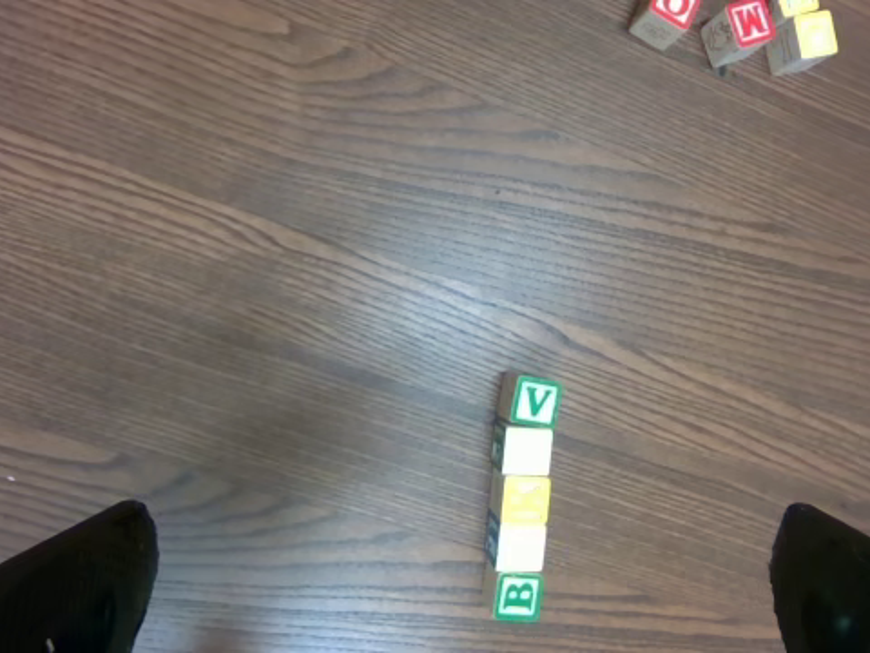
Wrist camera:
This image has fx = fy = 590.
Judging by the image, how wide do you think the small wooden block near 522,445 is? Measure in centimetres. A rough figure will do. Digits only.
3

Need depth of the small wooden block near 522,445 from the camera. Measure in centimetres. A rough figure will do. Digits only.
37

